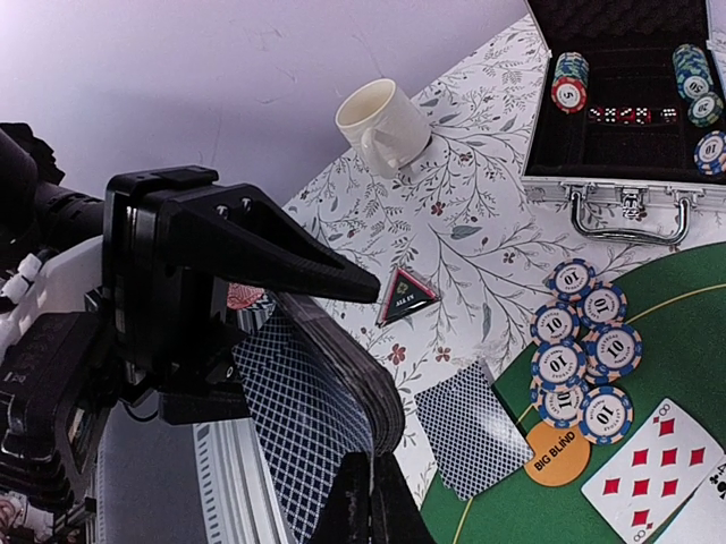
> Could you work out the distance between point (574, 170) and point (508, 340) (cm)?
15.3 cm
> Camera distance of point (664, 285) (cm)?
22.9 cm
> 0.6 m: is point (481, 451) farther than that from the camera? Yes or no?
no
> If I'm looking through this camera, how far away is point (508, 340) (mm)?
291 mm
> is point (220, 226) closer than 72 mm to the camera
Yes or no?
no
